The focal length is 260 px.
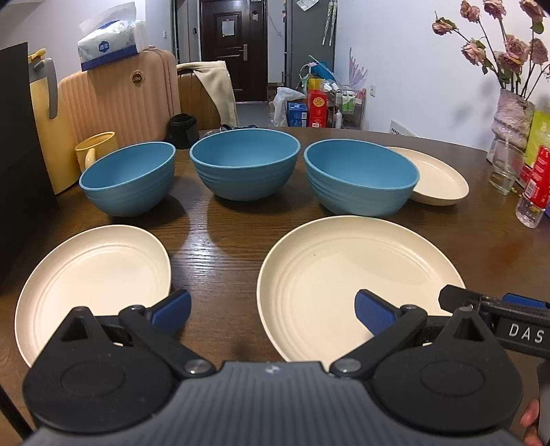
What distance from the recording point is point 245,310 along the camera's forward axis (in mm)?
221

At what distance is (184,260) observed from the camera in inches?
10.60

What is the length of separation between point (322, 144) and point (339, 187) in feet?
0.38

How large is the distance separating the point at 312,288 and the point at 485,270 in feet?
0.78

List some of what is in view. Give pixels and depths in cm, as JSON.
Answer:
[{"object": "table", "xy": [220, 226], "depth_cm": 31.5}]

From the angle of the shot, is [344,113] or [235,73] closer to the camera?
[344,113]

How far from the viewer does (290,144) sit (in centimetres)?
35.9

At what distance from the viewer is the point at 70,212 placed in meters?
0.34

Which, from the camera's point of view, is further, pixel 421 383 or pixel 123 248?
pixel 123 248

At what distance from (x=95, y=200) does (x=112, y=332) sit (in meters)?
0.27

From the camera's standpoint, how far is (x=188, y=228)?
31.1 cm

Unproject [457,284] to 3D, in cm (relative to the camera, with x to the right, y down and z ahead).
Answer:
(18.0, 5.5, 20.1)

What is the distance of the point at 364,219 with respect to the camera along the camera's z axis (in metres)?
0.28

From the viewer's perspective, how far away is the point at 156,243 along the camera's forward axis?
24.8 cm

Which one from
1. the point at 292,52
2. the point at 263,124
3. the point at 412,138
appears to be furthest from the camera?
the point at 263,124

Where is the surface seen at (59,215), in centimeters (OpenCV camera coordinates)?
(-38.3, -2.3, 33.9)

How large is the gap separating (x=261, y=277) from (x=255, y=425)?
0.17 meters

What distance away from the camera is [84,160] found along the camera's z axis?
15.47 inches
